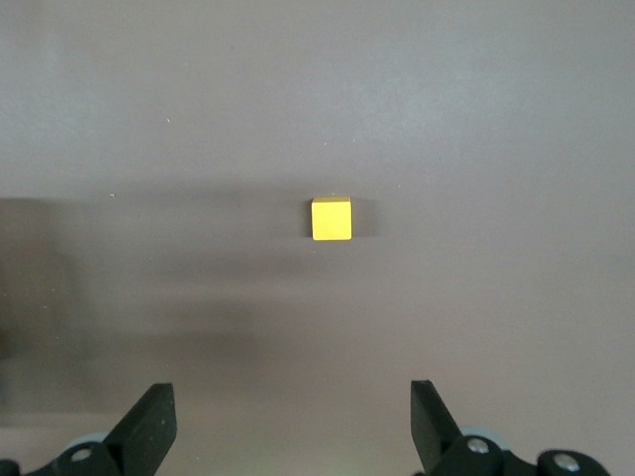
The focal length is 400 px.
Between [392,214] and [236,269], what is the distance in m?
0.24

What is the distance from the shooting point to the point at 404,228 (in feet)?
1.82

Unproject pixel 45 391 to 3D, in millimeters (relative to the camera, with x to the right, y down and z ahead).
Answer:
(-452, 255, 658)

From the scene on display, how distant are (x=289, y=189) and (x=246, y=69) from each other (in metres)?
0.17

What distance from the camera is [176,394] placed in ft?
2.11

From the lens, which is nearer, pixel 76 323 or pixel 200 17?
pixel 200 17

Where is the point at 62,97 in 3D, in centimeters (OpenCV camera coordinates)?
(-34.7, -19.1, 54.4)

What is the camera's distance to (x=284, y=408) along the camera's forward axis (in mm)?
636

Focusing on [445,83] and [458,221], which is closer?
[445,83]

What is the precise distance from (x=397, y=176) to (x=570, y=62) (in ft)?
0.82

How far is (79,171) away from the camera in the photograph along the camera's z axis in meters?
0.57

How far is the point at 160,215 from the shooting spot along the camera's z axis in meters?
0.57

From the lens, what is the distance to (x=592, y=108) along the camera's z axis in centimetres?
50.4

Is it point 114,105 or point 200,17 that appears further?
point 114,105

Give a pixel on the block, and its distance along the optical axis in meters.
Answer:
(332, 219), 0.516 meters

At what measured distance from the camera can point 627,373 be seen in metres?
0.58

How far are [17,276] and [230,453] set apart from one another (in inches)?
17.32

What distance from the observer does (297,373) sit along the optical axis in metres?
0.62
